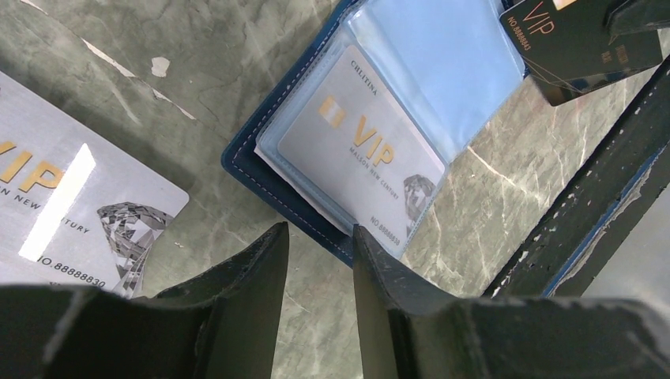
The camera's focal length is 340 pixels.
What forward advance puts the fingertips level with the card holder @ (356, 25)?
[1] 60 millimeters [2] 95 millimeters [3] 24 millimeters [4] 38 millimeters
[1] 60 millimeters
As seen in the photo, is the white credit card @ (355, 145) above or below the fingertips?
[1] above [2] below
[1] above
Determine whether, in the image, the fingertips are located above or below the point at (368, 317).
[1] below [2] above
[2] above
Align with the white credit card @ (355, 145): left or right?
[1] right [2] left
[1] right
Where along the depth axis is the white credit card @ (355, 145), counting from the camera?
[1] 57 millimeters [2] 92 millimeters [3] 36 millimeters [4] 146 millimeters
[4] 146 millimeters
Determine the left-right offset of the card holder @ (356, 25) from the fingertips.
right 15 millimeters
